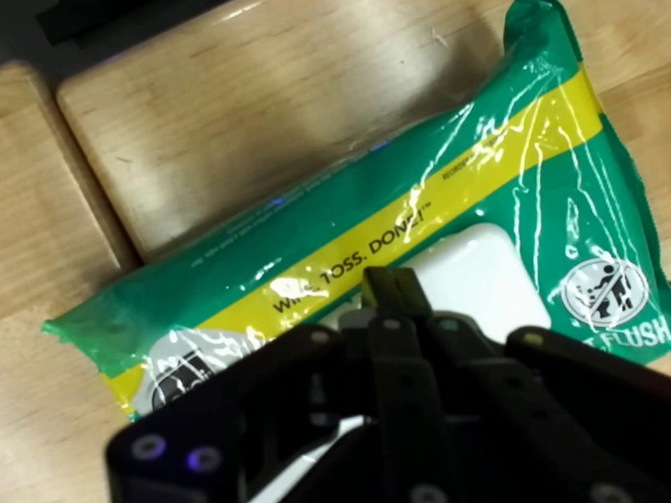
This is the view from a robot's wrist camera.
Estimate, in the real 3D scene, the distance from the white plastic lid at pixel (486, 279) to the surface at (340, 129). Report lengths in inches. I'd say 3.5 in.
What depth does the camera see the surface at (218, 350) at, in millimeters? 193 mm, roughly.
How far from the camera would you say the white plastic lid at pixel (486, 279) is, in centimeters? The depth is 19.4 cm.
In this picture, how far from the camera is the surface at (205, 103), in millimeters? Roughly 215 mm.
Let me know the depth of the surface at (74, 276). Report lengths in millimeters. It's roughly 225 mm from the lens.
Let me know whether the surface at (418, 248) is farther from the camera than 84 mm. yes
